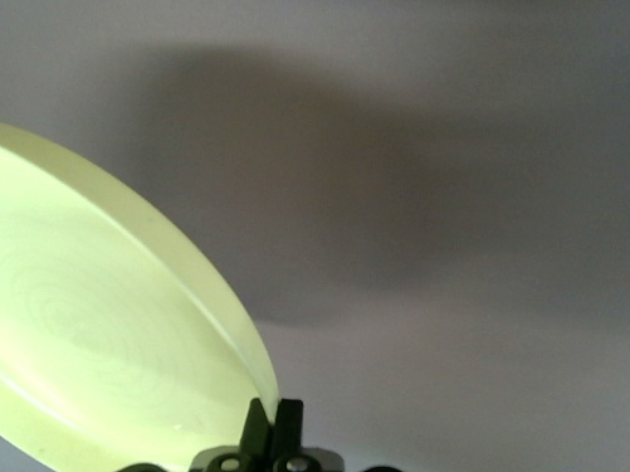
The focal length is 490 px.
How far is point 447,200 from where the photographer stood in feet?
0.86

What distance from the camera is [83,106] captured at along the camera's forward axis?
0.29 metres

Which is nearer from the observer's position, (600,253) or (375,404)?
(600,253)

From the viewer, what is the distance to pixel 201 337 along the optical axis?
159 millimetres

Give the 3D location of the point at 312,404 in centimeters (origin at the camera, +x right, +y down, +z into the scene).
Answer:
(-0.2, 14.1, 40.2)

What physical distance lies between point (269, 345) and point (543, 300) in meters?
0.20

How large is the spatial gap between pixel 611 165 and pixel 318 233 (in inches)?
6.18

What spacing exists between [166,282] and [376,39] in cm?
15.0

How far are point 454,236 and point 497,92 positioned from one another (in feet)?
0.27

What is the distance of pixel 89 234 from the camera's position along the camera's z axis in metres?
0.15

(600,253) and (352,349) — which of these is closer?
(600,253)

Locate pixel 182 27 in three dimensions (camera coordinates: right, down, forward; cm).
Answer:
(-6.7, -10.6, 24.8)

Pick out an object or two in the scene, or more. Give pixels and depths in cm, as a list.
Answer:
- plate (57,325): 18.1 cm

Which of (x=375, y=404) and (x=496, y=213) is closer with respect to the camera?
(x=496, y=213)

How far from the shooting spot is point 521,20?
0.21 meters

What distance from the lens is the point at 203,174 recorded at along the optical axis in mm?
297

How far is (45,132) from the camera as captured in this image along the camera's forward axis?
312mm

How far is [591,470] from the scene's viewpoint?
13.96 inches
